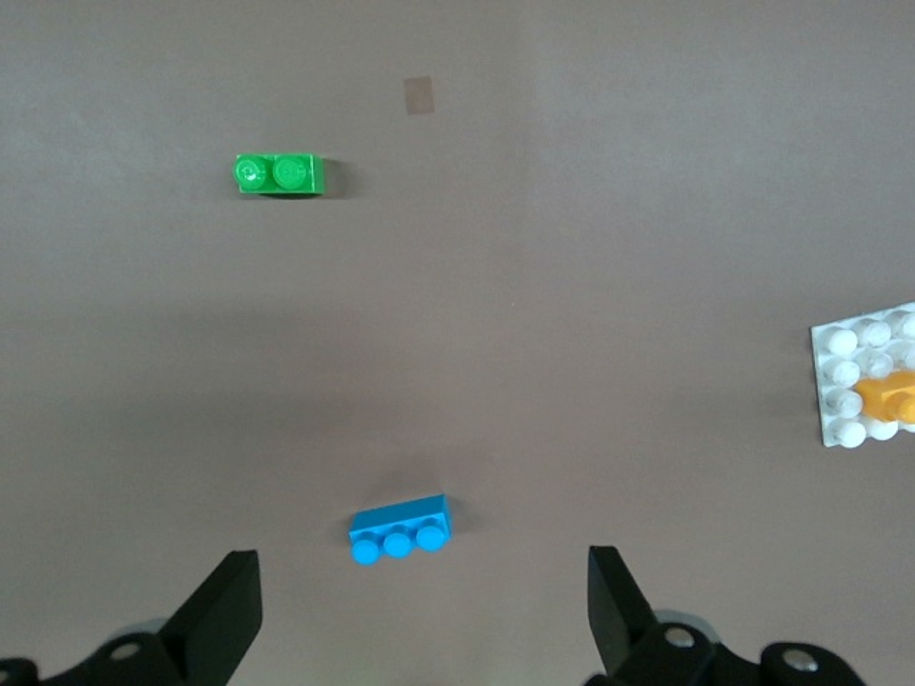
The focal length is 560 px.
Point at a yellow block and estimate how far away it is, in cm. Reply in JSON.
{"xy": [887, 395], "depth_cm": 50.9}
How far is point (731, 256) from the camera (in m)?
0.515
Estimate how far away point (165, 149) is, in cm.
48.4
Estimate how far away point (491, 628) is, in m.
0.605
